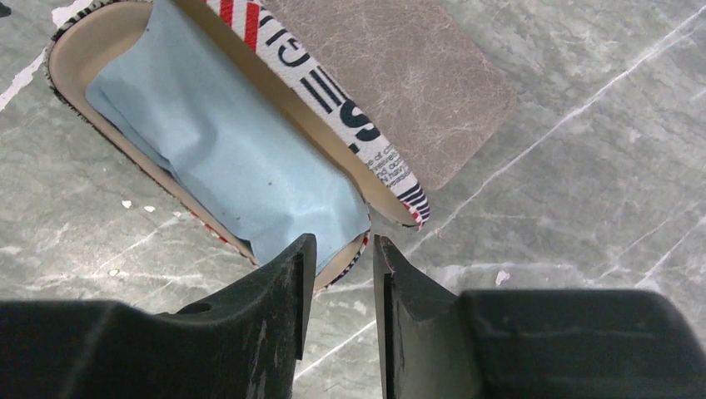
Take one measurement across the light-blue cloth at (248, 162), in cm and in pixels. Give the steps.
True span ≈ 13.5 cm
Edges: (128, 50), (341, 248)
Span in the image = √((341 − 128)² + (248 − 50)²) = 291 px
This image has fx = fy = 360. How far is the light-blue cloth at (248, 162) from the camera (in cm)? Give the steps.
Distance from the camera = focal length × true span / span in the image = 360 × 13.5 / 291 = 16.7 cm
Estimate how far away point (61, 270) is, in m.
0.176
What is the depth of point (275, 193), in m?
0.178
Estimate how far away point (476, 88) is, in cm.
16.8
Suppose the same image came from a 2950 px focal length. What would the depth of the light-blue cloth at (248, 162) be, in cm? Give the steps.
Distance from the camera = focal length × true span / span in the image = 2950 × 13.5 / 291 = 136.9 cm
